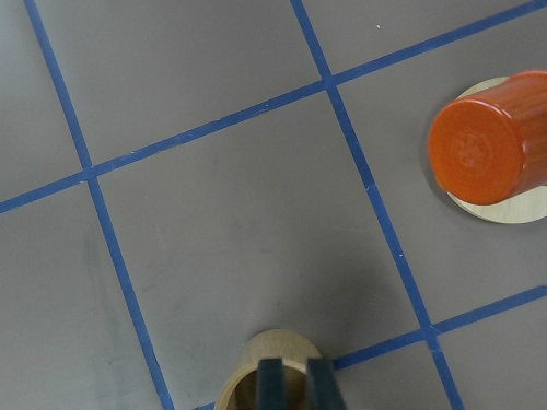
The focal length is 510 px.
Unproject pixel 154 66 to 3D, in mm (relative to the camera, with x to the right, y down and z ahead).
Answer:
(-112, -131, 475)

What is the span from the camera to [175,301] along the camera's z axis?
0.456 meters

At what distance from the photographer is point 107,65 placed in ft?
1.565

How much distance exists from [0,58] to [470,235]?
18.44 inches

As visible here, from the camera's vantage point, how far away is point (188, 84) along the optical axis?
0.472 meters

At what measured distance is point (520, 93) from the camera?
0.302 metres

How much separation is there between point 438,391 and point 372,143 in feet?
0.733

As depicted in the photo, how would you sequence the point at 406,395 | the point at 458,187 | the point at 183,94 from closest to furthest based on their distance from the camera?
the point at 458,187
the point at 406,395
the point at 183,94

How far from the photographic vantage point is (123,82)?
0.475m

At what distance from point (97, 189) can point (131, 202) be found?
35 millimetres

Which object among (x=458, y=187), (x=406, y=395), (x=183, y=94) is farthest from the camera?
(x=183, y=94)

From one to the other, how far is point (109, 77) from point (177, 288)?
20.8 centimetres

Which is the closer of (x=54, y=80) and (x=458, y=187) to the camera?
(x=458, y=187)

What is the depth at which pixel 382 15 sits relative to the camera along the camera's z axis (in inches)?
18.54

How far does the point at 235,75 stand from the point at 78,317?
265mm

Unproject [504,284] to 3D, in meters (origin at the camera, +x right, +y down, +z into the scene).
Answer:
(0.200, 0.069, 0.447)

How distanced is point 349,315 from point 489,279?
0.125 meters

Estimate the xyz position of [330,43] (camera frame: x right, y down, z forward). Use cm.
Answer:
(5.3, -14.9, 47.1)

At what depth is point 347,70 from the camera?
1.536 ft

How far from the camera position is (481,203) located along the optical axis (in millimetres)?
312

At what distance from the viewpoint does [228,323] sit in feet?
1.487
